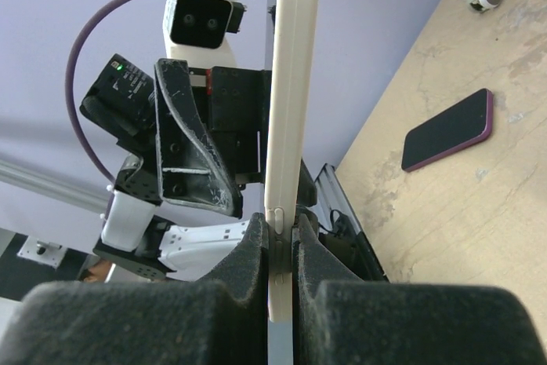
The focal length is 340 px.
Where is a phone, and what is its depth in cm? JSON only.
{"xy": [458, 129], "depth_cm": 42.6}
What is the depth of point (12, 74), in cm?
63.3
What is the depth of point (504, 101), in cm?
38.8
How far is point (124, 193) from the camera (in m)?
0.40
